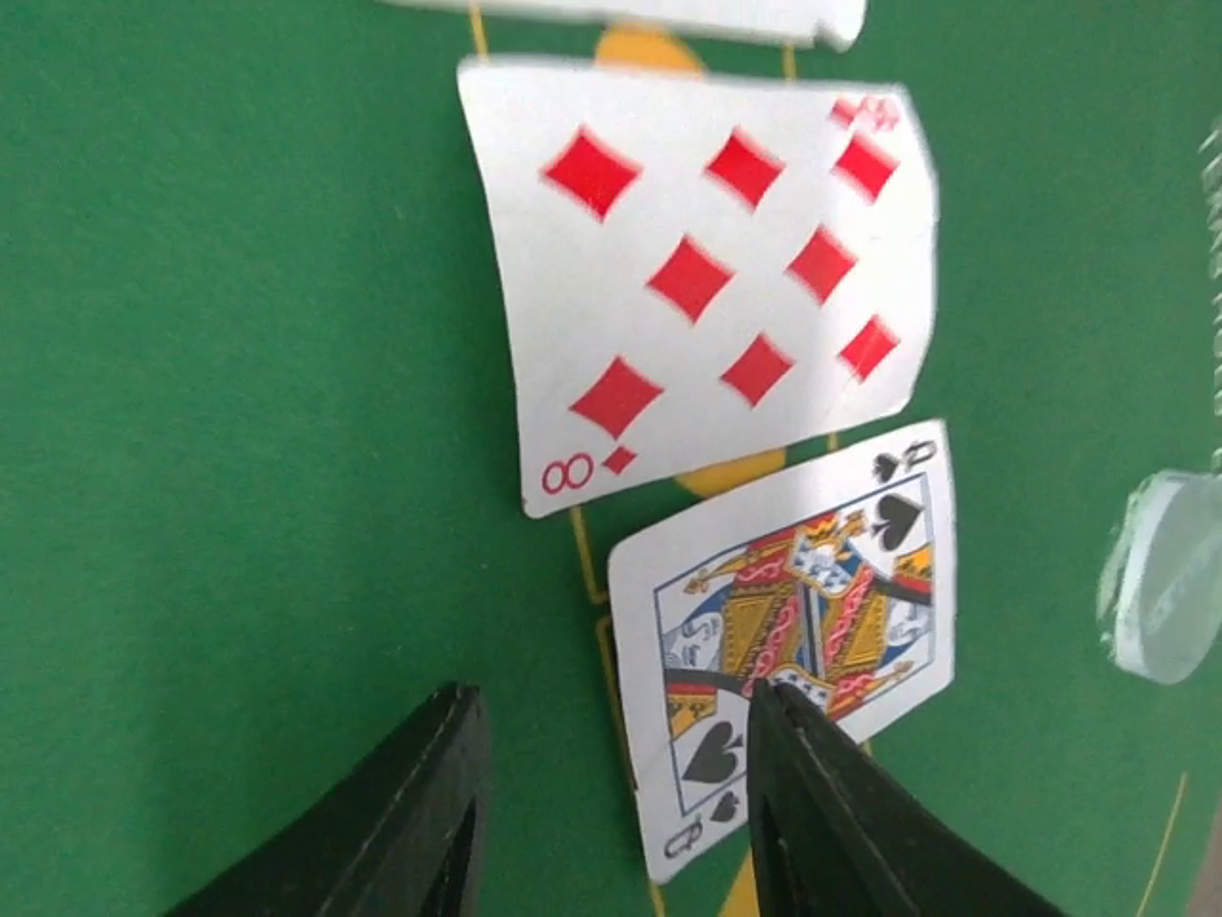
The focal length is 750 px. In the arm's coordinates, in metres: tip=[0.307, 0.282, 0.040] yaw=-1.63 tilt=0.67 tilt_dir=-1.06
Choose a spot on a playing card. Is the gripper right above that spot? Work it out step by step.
Playing card: pixel (808, 577)
Spot straight below the gripper: (550, 680)
Error right in the picture ≈ 0.052 m
Error up in the picture ≈ 0.008 m
Picture right, in the arm's axes = (cos(yaw), sin(yaw)) = (cos(-1.63), sin(-1.63)) = (-0.059, -0.998)
Picture up, in the arm's axes = (-sin(yaw), cos(yaw)) = (0.998, -0.059)
Move = error right × picture right + error up × picture up = 0.052 × (-0.059, -0.998) + 0.008 × (0.998, -0.059) = (0.005, -0.052) m
New position = tip + move = (0.307, 0.282) + (0.005, -0.052) = (0.312, 0.230) m
Length of the move = √(0.005² + (-0.052)²) = 0.052 m
Lined up (within 0.02 m)? 0.052 ≥ 0.02, so no
